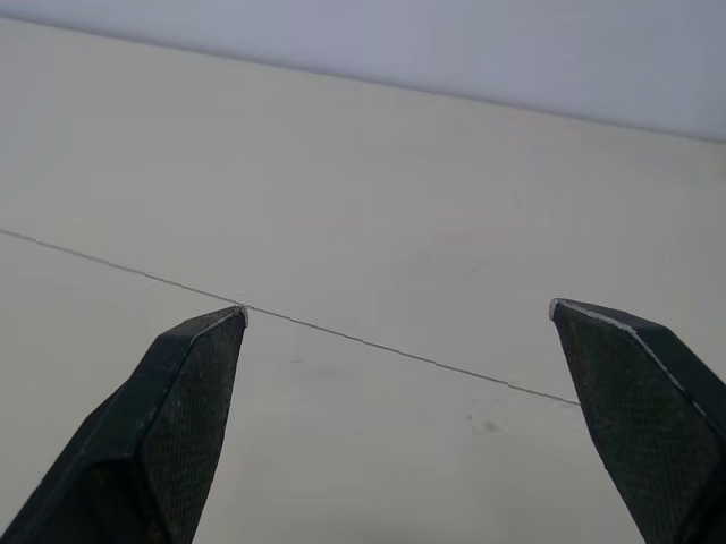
Point (700, 484) vs point (94, 263), which is nearer the lens?
(A) point (700, 484)
(B) point (94, 263)
Answer: A
Of point (440, 381) and point (632, 319), which one is farther from the camera?
(A) point (632, 319)
(B) point (440, 381)
Answer: B
farther from camera: point (487, 404) or point (107, 409)?
(A) point (107, 409)
(B) point (487, 404)
Answer: B
depth of point (431, 379)
(A) 0.200m
(B) 0.027m
(C) 0.102m
(D) 0.052m
Answer: A
